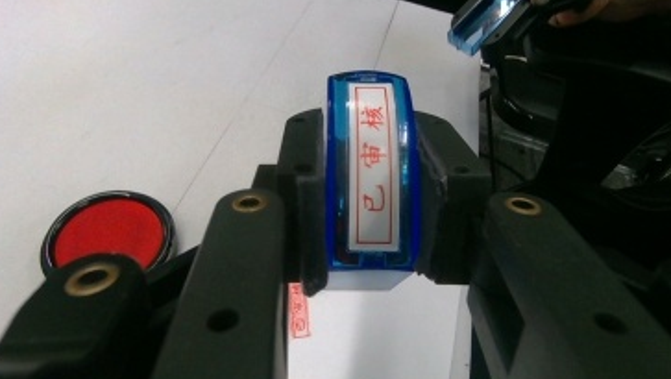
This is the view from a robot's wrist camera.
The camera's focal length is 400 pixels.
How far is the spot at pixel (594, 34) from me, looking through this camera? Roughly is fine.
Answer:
The spot at pixel (594, 34) lies at roughly 33 cm from the camera.
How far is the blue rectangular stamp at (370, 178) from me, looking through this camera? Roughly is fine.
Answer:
The blue rectangular stamp at (370, 178) lies at roughly 10 cm from the camera.
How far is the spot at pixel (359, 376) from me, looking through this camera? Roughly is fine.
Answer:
The spot at pixel (359, 376) lies at roughly 22 cm from the camera.
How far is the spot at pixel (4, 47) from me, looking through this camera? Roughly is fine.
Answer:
The spot at pixel (4, 47) lies at roughly 32 cm from the camera.
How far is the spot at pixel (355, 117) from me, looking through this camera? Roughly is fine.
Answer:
The spot at pixel (355, 117) lies at roughly 10 cm from the camera.
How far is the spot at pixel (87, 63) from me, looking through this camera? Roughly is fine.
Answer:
The spot at pixel (87, 63) lies at roughly 33 cm from the camera.
